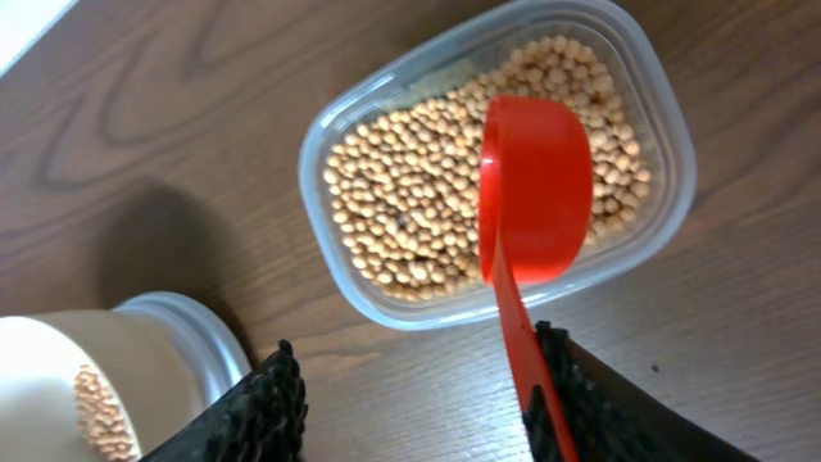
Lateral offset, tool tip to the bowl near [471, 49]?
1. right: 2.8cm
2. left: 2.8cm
1
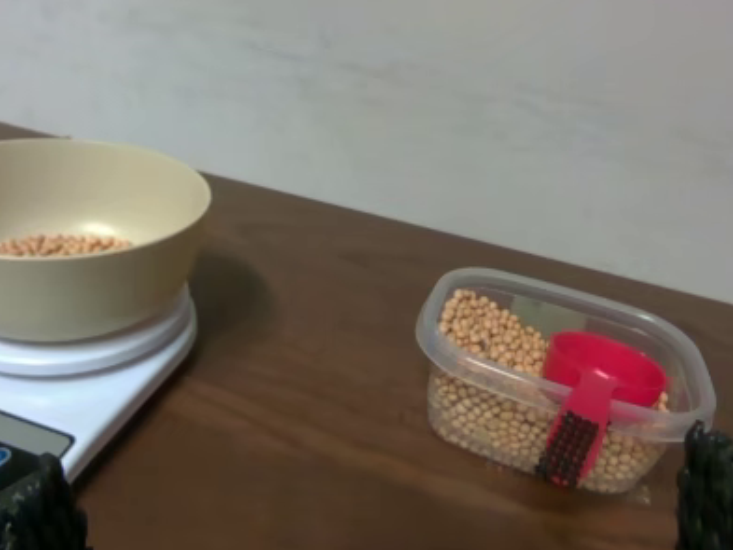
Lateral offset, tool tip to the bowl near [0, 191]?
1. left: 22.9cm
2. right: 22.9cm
1
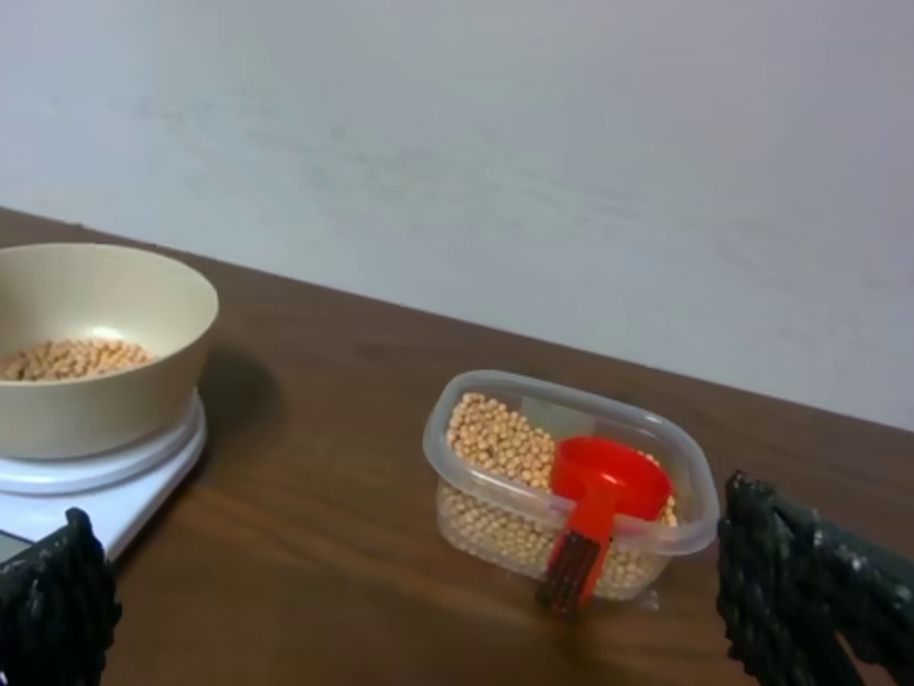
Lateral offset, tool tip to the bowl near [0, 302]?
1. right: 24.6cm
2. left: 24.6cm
2
